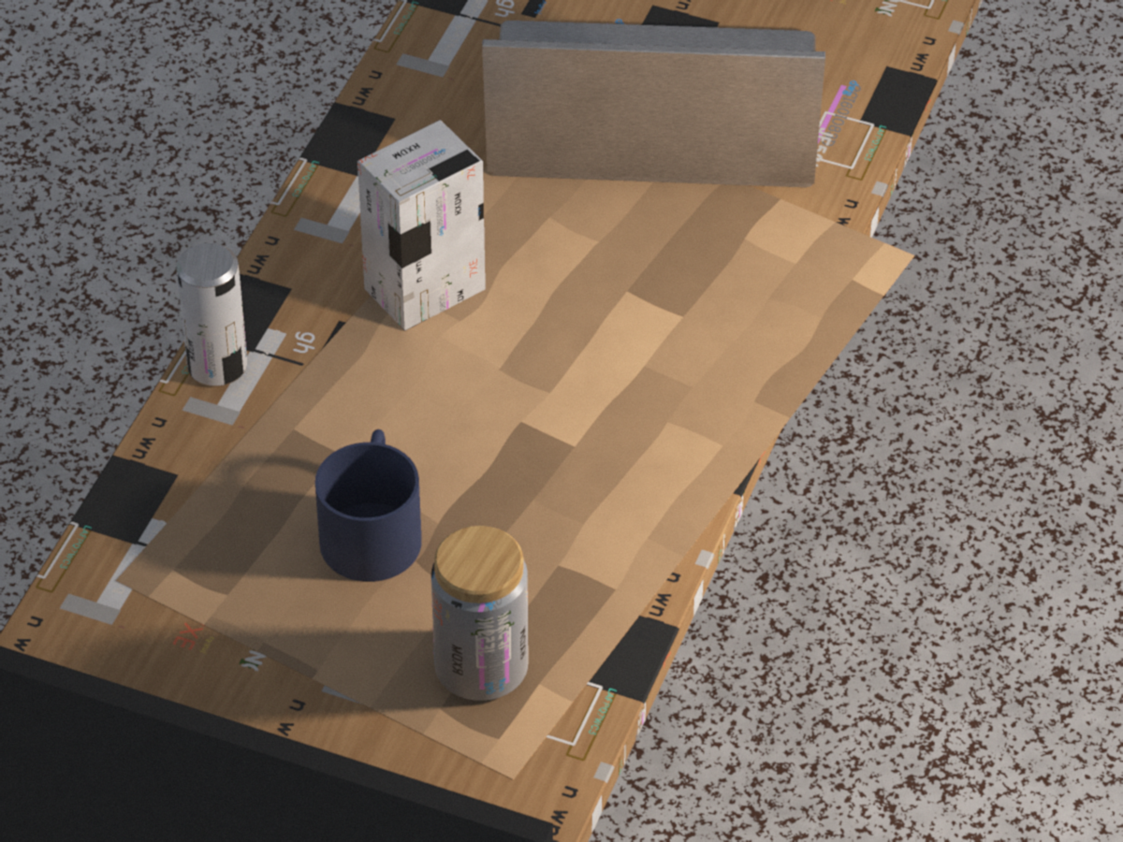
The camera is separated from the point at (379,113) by 3.45m.
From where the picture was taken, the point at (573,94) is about 3.28m away.
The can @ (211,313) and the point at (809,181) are 0.59m apart.
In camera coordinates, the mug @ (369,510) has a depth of 3.12m.
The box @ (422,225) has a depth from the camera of 3.18m.
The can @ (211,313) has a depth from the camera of 3.14m.
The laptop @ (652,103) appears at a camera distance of 3.29m.
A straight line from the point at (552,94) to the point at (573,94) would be 0.02m long.
